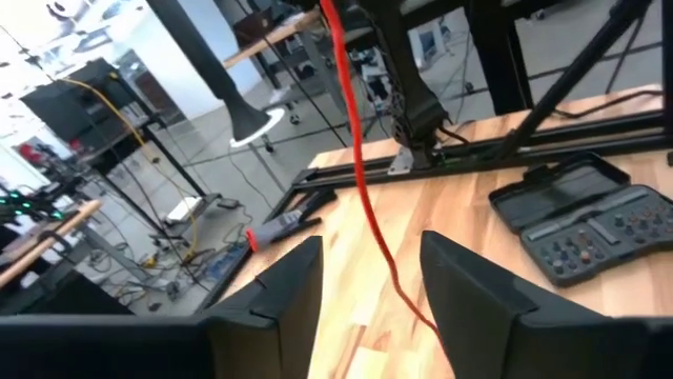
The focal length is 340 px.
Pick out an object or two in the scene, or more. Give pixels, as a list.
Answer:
- cord (358, 170)

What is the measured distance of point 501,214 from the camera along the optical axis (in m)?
0.499

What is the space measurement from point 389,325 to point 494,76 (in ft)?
2.538

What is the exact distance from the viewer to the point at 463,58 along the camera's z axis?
274.6cm

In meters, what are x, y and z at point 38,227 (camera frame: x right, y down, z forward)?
(-2.036, 0.237, 2.279)

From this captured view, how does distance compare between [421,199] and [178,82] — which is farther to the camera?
[178,82]

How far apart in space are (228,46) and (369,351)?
4.147 meters

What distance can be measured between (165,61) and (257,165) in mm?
2214

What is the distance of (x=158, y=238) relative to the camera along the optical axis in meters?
3.174

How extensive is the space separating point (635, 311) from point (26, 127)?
3.983 m

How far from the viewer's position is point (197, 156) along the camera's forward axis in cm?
459.1

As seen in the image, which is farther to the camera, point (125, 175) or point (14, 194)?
point (125, 175)

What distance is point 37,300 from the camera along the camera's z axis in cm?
202.6

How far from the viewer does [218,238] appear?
2795mm

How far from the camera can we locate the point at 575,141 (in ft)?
1.767

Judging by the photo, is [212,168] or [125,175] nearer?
[125,175]

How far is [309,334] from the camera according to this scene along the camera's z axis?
9.1 centimetres

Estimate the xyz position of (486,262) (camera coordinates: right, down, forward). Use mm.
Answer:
(35, 17, 81)
